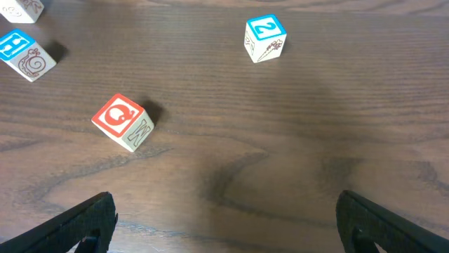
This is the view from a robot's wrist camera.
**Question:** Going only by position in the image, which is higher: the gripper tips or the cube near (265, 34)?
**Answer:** the cube near (265, 34)

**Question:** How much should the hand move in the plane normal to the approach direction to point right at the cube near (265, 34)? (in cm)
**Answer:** 3.9 centimeters to the right, then 6.1 centimeters up

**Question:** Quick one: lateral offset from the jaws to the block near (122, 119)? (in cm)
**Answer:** 7.6 centimeters to the left

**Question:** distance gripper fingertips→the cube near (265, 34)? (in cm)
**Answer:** 16.9 centimeters

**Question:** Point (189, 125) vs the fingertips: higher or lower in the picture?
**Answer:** higher

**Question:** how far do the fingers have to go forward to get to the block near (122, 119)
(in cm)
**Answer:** 8.5 centimeters

